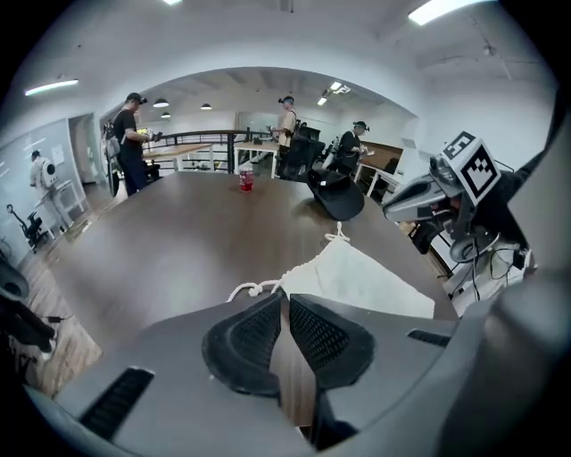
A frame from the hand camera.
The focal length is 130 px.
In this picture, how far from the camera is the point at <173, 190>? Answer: approx. 455 mm
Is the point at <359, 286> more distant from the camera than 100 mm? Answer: yes
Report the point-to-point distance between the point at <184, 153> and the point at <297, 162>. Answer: approx. 1551 mm
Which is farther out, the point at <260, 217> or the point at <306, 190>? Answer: the point at <306, 190>
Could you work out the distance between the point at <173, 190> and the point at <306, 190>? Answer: approx. 586 mm
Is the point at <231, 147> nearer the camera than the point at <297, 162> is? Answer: no
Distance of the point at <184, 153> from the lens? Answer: approx. 1382 mm
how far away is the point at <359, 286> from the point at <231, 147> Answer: approx. 2767 mm
